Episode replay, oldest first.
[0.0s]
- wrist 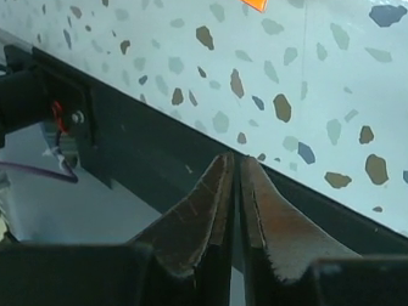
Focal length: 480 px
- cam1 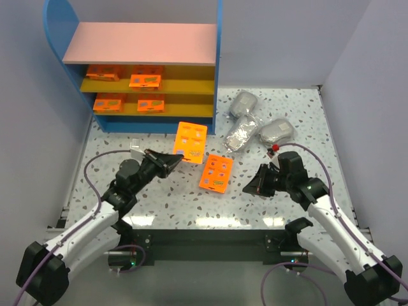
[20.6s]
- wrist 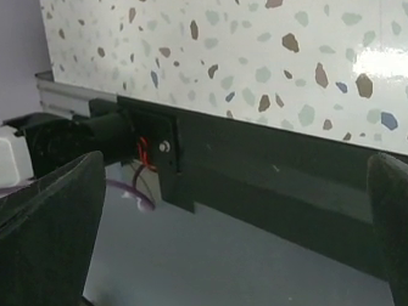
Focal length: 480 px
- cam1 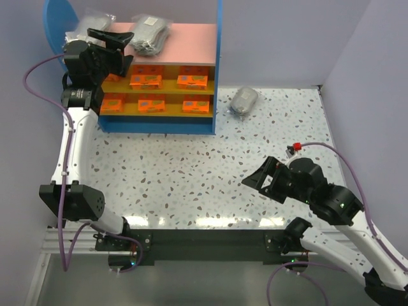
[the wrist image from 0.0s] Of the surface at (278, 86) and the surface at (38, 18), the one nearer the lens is the surface at (278, 86).
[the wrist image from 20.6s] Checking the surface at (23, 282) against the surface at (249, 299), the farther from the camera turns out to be the surface at (249, 299).
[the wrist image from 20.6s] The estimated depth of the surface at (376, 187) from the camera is 13.8 centimeters.
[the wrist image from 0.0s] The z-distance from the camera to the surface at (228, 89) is 33.4 centimeters.
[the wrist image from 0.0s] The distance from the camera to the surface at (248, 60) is 30.7 centimeters.
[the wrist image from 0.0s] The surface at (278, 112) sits 30.6 centimeters from the camera.
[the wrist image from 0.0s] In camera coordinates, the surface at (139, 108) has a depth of 43.5 centimeters.
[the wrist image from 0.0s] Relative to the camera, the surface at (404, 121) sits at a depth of 23.9 centimeters.
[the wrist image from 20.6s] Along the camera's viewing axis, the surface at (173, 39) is 52.0 centimeters out.
